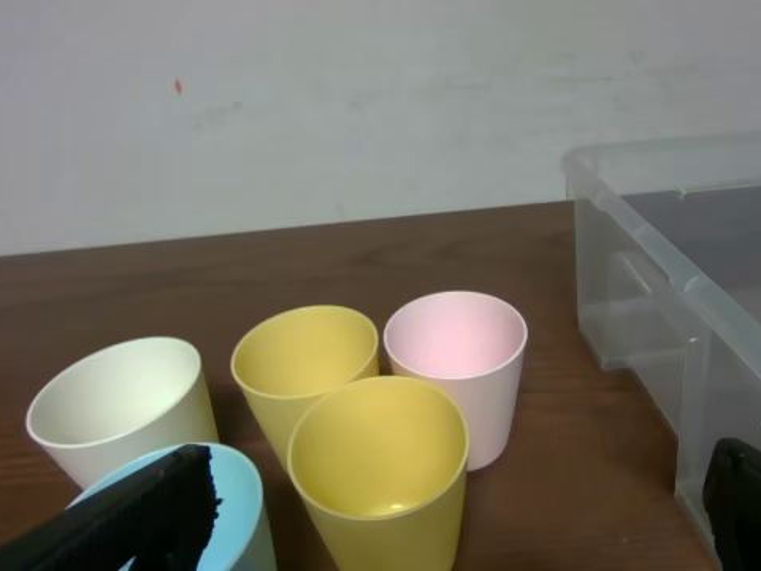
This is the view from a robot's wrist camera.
Operator: Euclidean distance to the gripper's fingertips: which is smaller, that of the pink cup at pixel (x=457, y=330) or that of the white cup at pixel (x=122, y=406)? Name the object.
Robot: The pink cup
Operator: In the wrist camera image, does the white cup at pixel (x=122, y=406) need to be moved right or left to be at the yellow cup at pixel (x=306, y=351)?
Robot: Right
